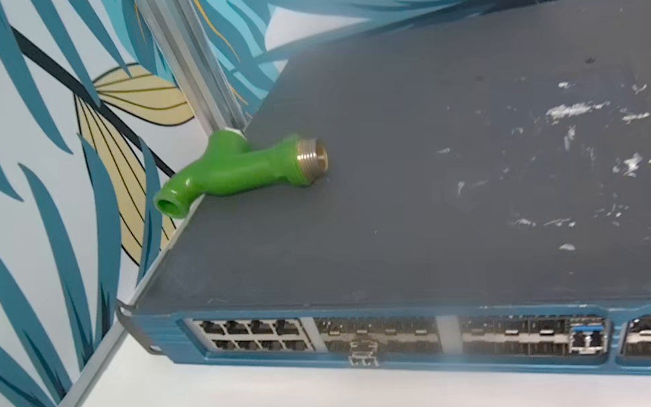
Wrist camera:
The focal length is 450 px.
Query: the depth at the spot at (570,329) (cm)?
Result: 16.7 cm
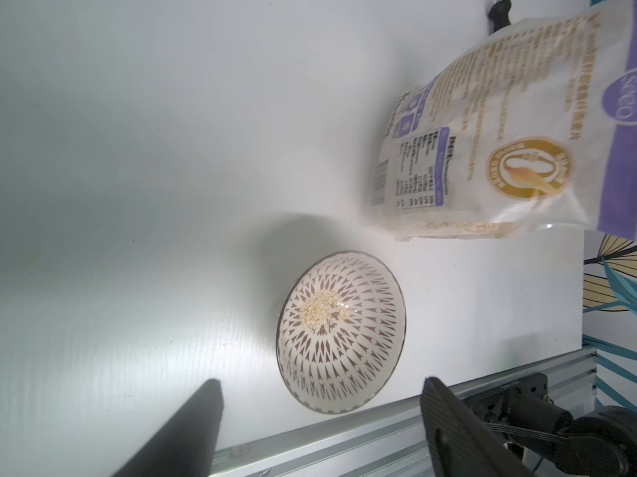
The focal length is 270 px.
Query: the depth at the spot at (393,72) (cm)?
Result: 29.9 cm
